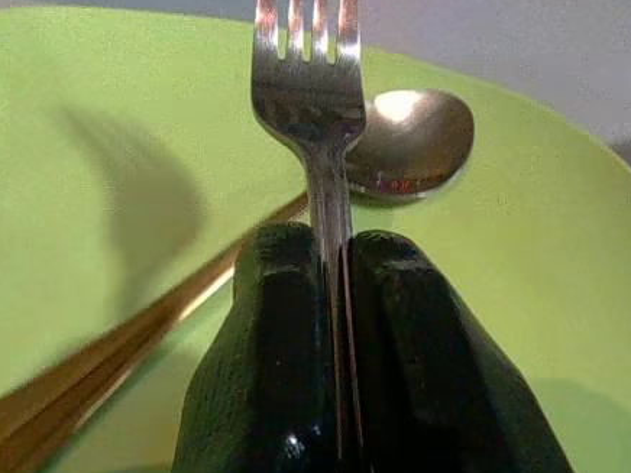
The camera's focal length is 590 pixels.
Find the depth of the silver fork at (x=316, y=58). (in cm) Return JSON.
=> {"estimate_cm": 13}
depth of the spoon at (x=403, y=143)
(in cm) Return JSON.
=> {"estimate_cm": 19}
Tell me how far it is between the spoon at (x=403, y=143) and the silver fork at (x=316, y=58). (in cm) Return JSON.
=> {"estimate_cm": 6}
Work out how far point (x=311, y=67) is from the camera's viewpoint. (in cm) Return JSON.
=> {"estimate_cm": 13}
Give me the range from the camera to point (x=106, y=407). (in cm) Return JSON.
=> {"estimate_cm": 12}
